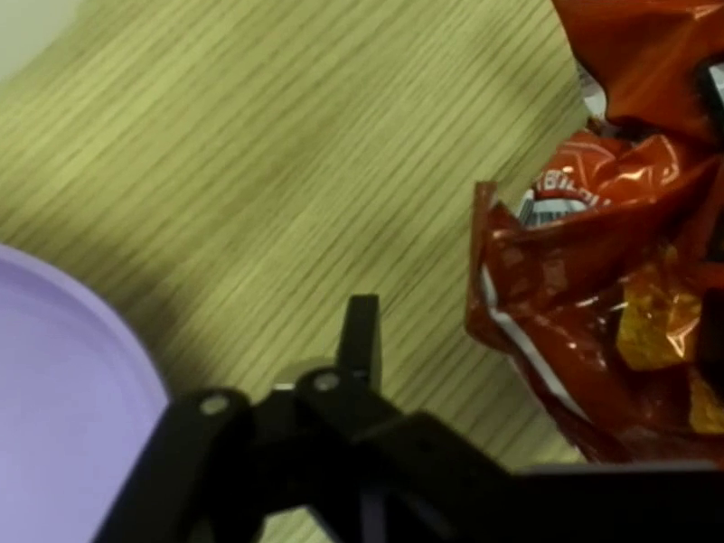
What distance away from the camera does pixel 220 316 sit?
20.8 cm

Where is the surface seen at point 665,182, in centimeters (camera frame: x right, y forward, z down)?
(7.2, 15.1, -2.1)

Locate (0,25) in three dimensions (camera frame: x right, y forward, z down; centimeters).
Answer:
(-10.5, 20.1, -7.2)

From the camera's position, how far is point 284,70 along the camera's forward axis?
207 mm

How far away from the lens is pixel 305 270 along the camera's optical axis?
0.683 ft

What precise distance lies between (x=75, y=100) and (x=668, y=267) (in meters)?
0.176

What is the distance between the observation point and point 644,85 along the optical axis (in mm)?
159

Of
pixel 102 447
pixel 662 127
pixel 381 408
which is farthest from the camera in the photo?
pixel 102 447

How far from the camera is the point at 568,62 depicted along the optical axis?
0.686 ft

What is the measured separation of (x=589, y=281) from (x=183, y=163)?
0.126 meters

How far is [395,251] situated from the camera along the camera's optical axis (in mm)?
209

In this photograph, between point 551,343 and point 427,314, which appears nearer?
point 551,343

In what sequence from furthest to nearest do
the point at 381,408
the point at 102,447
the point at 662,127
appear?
the point at 102,447 > the point at 662,127 > the point at 381,408

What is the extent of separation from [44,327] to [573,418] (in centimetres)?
15.3

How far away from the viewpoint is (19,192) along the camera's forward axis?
0.677 feet

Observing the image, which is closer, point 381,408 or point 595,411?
point 381,408

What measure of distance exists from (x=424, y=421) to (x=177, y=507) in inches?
1.42

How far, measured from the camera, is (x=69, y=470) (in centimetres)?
20.5

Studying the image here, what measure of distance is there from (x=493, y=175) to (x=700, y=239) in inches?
2.86

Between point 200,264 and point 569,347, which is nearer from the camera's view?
point 569,347

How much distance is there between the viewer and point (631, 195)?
0.151 metres

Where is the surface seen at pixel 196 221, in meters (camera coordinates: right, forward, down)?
(-0.050, 0.208, -0.015)

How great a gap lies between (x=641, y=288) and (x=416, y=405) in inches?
3.25
